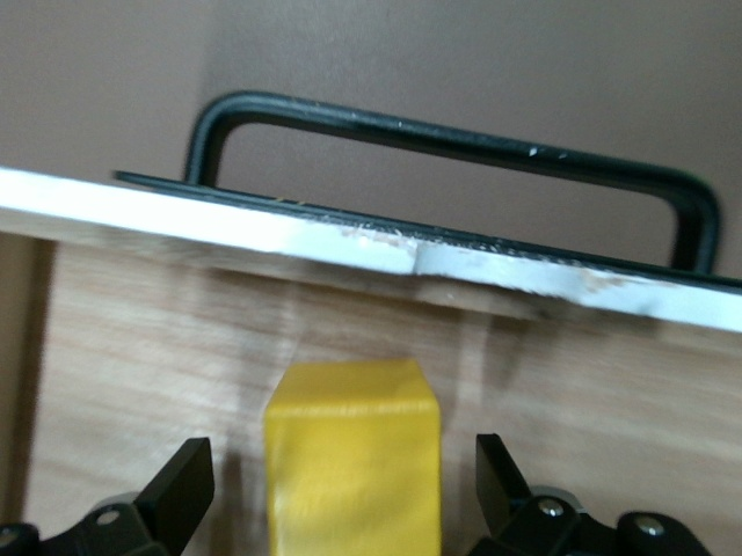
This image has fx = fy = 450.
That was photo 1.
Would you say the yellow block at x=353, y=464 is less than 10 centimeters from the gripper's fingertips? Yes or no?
Yes
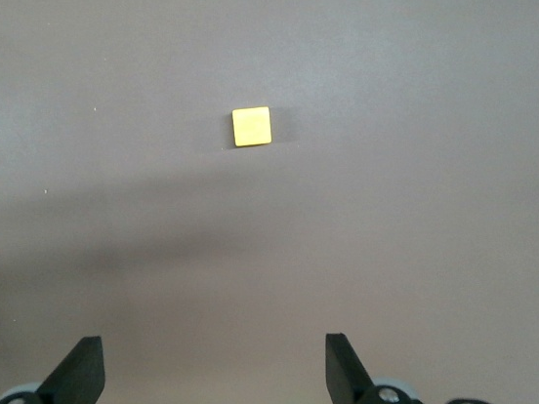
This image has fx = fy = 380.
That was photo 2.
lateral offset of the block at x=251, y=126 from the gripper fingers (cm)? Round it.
Right 3 centimeters
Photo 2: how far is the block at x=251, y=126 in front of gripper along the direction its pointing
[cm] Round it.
~38 centimeters
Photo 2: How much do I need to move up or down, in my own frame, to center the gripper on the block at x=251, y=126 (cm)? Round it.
Up 12 centimeters
